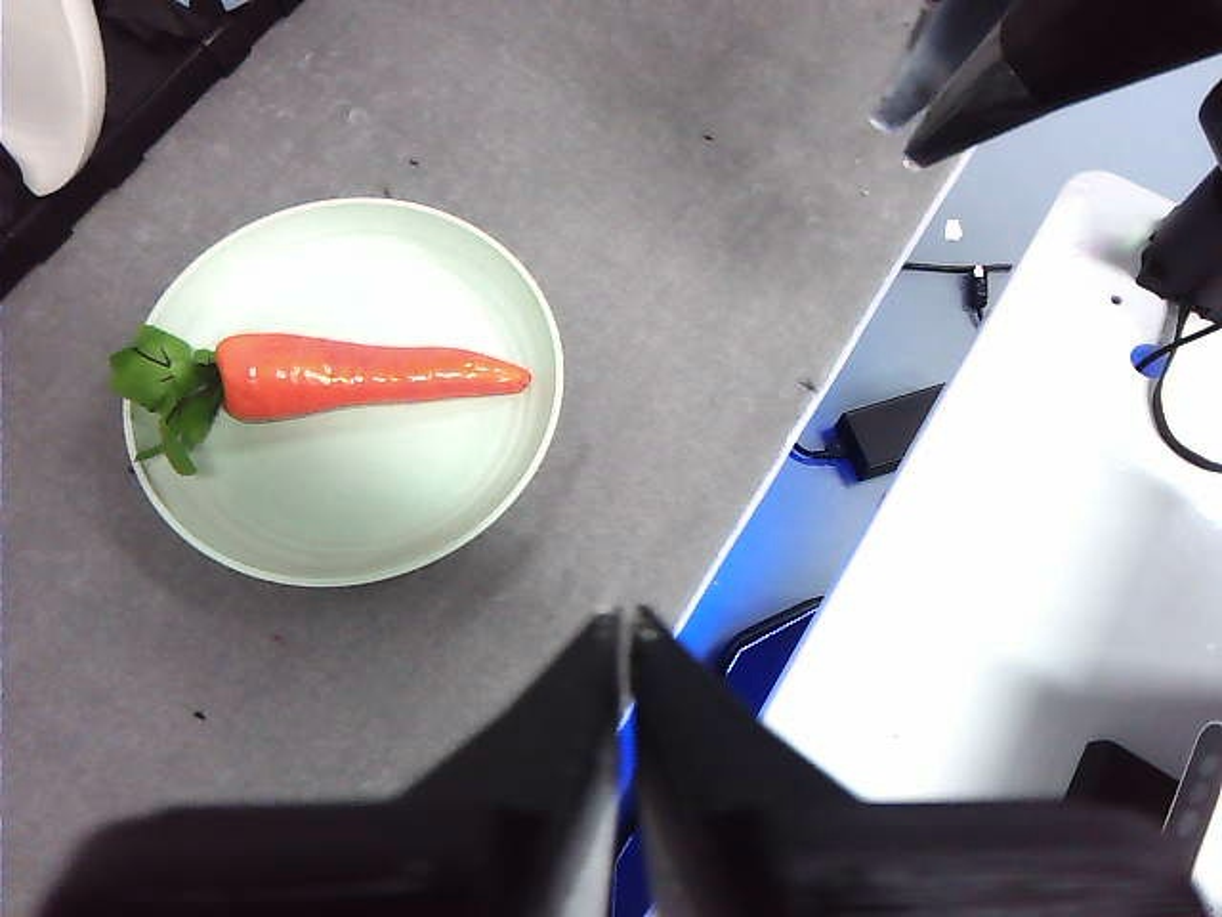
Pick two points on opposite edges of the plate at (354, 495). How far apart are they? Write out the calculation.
Real size ~ 19.1 cm
Edge pixels: (333, 586), (369, 200)
Size in the image = sqrt((369 - 333)**2 + (586 - 200)**2) = 388 px
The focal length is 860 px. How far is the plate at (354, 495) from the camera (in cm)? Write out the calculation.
Distance from the camera = focal length * real size / size in the image = 860 * 19.1 / 388 = 42.3 cm
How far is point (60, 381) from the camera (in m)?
0.424
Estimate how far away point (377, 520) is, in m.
0.404
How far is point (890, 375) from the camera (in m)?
1.270
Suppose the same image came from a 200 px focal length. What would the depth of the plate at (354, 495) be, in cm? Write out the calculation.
Distance from the camera = focal length * real size / size in the image = 200 * 19.1 / 388 = 9.8 cm
